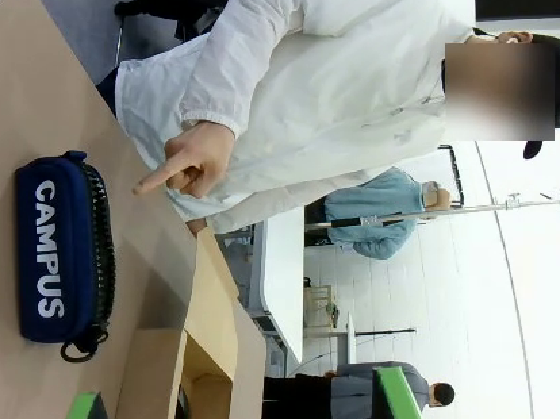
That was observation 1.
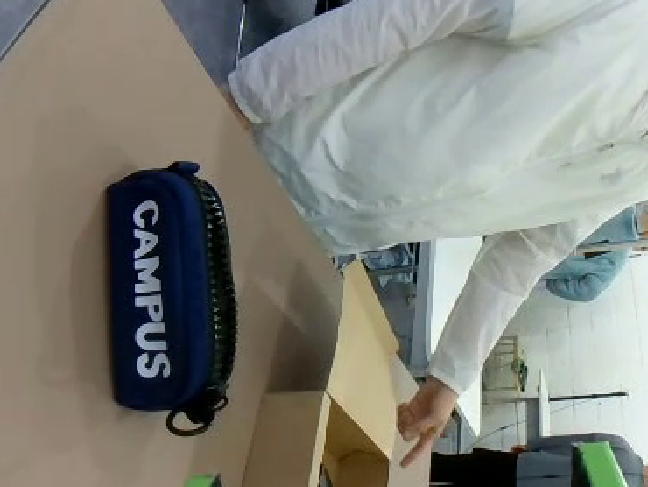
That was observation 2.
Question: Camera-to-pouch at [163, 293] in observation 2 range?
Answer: About 0.51 meters.

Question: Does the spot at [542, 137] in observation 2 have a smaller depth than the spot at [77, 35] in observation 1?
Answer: Yes.

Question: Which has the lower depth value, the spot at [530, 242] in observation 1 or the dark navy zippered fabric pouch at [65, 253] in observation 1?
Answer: The dark navy zippered fabric pouch at [65, 253] in observation 1.

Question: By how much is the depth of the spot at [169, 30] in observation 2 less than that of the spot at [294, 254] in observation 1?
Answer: 1.28 meters.

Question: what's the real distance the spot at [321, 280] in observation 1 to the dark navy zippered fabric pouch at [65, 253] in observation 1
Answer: About 4.48 meters.

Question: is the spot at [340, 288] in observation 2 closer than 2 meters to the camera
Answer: Yes.

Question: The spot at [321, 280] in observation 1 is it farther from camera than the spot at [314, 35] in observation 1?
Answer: Yes.

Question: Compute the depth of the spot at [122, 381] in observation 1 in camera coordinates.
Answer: About 0.66 meters.

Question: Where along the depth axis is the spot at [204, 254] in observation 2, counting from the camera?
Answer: About 0.51 meters.

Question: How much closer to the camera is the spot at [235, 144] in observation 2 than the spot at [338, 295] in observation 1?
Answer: 3.96 meters.

